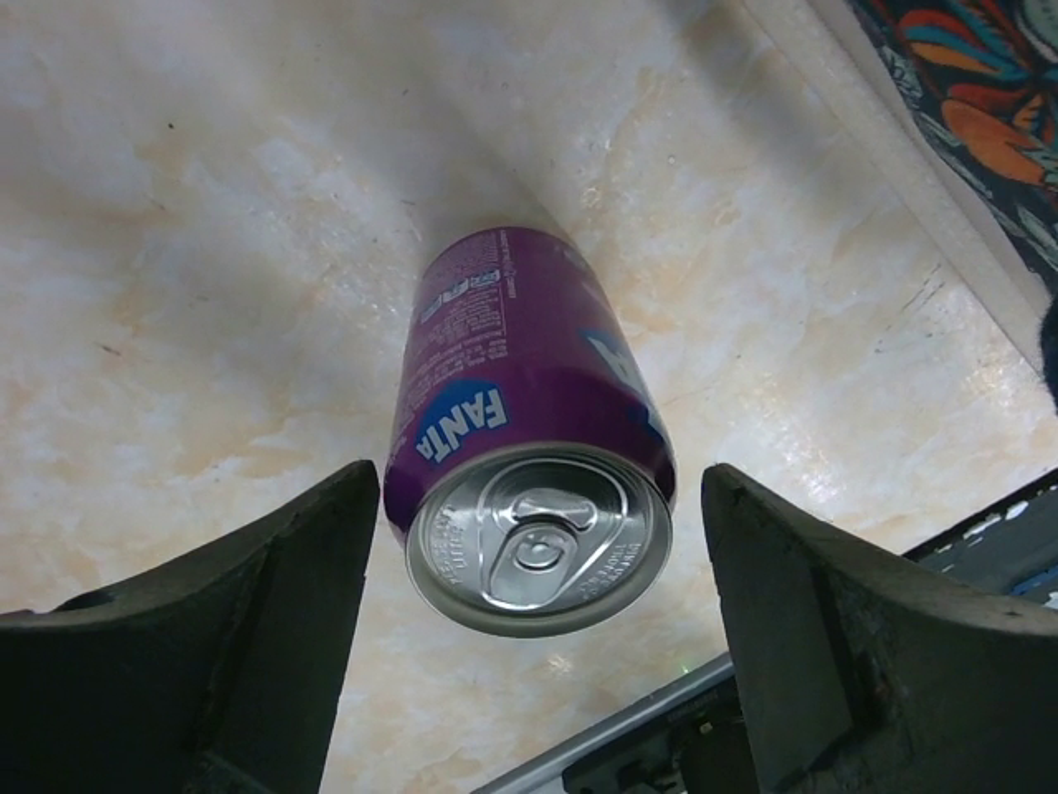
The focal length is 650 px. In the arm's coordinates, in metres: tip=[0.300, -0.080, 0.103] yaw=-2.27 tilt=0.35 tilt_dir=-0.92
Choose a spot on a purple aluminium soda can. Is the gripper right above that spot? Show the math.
Purple aluminium soda can: pixel (531, 472)
Spot straight below the gripper: (541, 481)
Error right in the image ≈ -0.003 m
Error up in the image ≈ 0.019 m
Image right, in the arm's axes = (cos(yaw), sin(yaw)) = (cos(-2.27), sin(-2.27)) = (-0.644, -0.765)
Image up, in the arm's axes = (-sin(yaw), cos(yaw)) = (0.765, -0.644)
Move = error right × image right + error up × image up = -0.003 × (-0.644, -0.765) + 0.019 × (0.765, -0.644) = (0.016, -0.010) m
New position = tip + move = (0.300, -0.080) + (0.016, -0.010) = (0.316, -0.090) m
Length of the move = √(0.016² + (-0.010)²) = 0.019 m
Lined up (within 0.02 m)? 0.019 < 0.02, so yes
